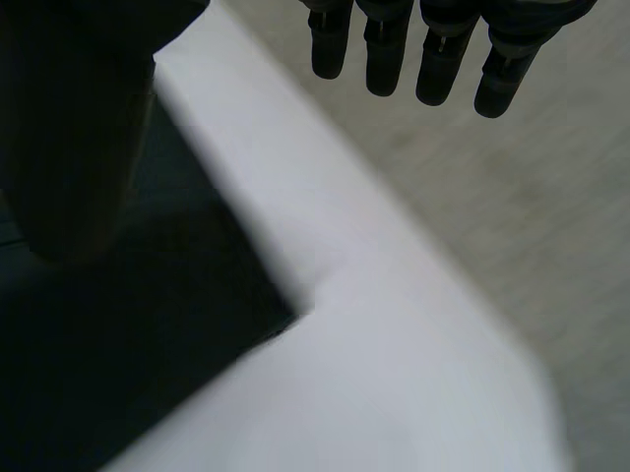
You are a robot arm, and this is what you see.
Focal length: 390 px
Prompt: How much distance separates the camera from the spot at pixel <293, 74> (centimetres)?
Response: 66.2 centimetres

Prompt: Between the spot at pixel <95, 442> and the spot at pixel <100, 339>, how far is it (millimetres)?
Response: 48 millimetres

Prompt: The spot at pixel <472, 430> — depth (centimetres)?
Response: 36.2 centimetres

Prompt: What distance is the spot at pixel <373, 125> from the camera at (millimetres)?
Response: 632 millimetres

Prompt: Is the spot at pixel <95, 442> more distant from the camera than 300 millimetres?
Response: No

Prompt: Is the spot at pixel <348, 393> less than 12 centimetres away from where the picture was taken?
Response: No

